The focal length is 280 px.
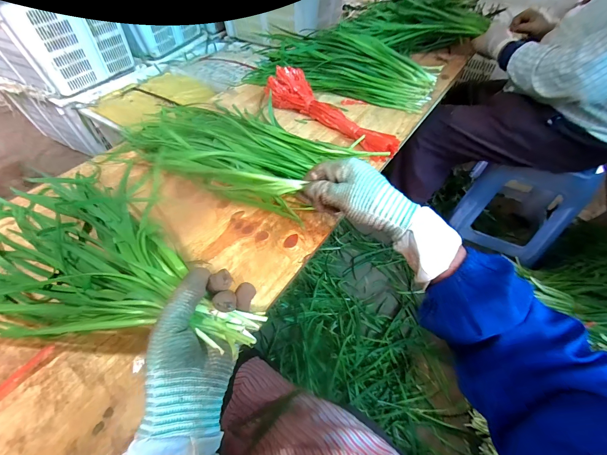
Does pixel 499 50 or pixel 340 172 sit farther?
pixel 499 50

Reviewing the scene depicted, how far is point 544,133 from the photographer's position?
0.735 metres

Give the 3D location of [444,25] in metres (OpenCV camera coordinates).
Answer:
(0.400, -0.574, 0.786)

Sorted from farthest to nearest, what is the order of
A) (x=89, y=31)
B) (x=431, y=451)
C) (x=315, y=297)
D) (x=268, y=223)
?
(x=89, y=31)
(x=315, y=297)
(x=431, y=451)
(x=268, y=223)

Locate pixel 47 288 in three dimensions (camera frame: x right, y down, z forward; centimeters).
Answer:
(-31.3, 7.5, 33.8)

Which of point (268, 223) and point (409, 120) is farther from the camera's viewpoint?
point (409, 120)

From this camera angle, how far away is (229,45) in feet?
5.392

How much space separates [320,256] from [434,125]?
0.603m

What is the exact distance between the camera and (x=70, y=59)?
1172mm

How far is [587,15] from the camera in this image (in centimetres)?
64.1

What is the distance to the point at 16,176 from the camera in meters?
1.393

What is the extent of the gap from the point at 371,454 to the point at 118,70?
1.798 meters

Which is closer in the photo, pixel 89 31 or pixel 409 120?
pixel 409 120

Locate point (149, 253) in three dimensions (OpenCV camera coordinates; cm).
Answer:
(-16.3, 2.8, 29.3)

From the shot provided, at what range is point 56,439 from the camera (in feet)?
0.836

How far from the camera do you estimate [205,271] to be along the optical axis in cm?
27.8

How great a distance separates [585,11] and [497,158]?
0.363 metres

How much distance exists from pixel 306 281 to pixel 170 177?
2.197 feet

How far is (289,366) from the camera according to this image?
0.858 m

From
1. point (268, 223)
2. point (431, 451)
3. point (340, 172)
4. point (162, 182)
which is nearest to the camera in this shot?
point (340, 172)

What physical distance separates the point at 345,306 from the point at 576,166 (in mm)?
804

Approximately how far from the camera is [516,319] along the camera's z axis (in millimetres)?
243

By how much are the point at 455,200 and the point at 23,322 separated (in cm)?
129.4
